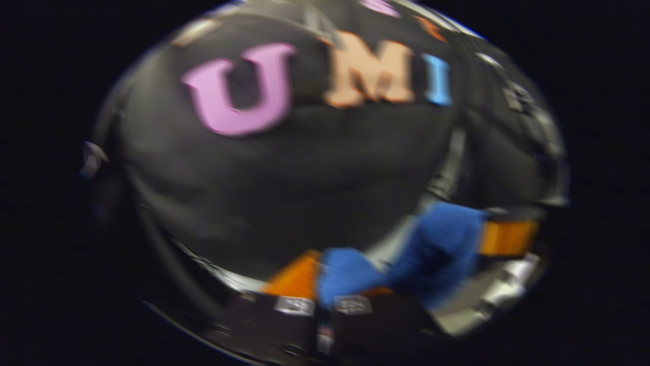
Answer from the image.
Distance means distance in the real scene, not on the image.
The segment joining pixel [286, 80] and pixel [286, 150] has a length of 22.1 cm.
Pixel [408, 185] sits 63.1 cm from the camera.
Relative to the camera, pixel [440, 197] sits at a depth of 123.7 cm.
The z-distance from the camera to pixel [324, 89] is 36.5 cm.
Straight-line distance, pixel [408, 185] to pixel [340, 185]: 31.7 cm.
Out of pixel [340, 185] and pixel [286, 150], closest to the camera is pixel [286, 150].
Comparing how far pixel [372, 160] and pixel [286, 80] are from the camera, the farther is pixel [372, 160].
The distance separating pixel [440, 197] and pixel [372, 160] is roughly 117.2 cm.
